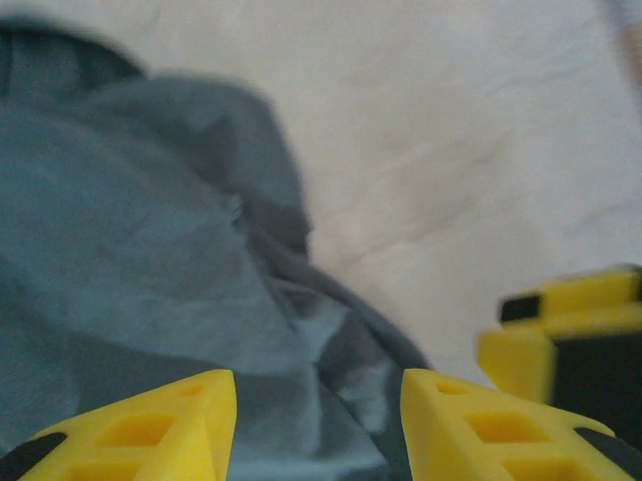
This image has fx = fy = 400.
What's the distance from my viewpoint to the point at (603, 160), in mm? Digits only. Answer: 449
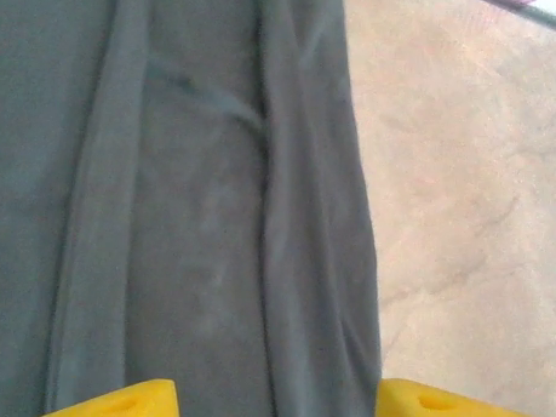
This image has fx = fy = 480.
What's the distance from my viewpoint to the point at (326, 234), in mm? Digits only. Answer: 357
